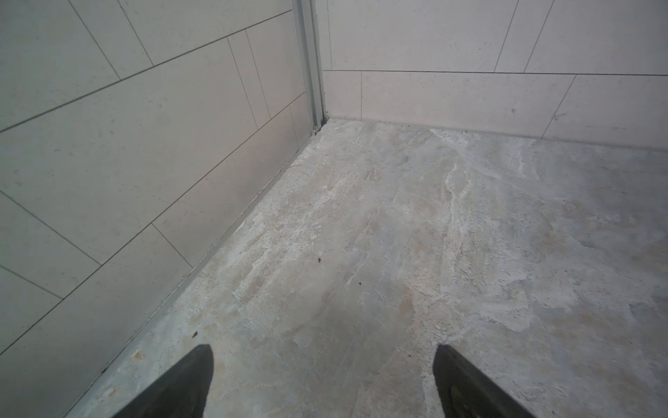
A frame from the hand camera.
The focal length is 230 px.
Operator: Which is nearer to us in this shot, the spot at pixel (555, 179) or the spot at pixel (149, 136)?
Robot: the spot at pixel (149, 136)
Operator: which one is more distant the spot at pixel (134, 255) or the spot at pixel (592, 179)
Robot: the spot at pixel (592, 179)
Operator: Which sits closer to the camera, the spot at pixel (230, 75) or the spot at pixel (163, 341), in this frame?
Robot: the spot at pixel (163, 341)
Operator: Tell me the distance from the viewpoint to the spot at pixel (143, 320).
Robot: 26.6cm
